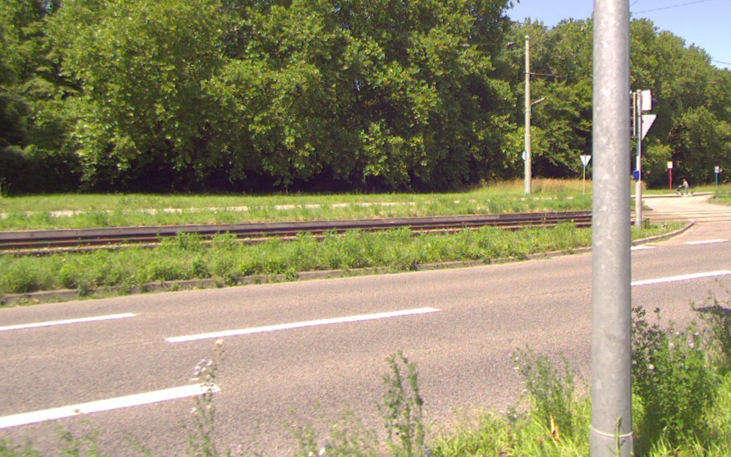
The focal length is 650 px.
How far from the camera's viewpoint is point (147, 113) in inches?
1587

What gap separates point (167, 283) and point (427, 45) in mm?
36979

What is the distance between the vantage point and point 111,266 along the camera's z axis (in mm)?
9587

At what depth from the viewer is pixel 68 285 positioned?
9133 mm

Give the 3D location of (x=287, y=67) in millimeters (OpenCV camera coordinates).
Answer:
(-4584, -9230, 38288)

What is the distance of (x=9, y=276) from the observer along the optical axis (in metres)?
8.95

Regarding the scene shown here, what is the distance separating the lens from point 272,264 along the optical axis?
10.6 m

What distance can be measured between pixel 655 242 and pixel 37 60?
45421 mm

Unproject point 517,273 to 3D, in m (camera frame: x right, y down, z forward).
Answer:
(2.38, 0.67, 10.11)

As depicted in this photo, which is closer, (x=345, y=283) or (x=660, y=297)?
(x=660, y=297)

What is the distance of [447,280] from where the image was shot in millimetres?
9344

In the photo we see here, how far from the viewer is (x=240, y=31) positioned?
49193 mm

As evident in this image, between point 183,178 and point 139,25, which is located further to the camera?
point 183,178

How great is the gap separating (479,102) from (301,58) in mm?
23852

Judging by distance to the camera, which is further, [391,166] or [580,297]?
[391,166]

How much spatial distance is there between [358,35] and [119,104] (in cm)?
1612

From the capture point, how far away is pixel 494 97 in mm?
54293

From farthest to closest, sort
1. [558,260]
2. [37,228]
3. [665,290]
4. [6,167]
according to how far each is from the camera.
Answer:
1. [6,167]
2. [37,228]
3. [558,260]
4. [665,290]

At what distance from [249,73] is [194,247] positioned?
27938mm

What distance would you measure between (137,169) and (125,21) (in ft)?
44.1

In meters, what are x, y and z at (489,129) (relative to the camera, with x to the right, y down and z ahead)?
(9.88, -7.61, 50.45)

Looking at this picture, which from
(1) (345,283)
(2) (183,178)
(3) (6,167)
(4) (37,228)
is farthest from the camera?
(2) (183,178)

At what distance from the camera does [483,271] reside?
10598mm
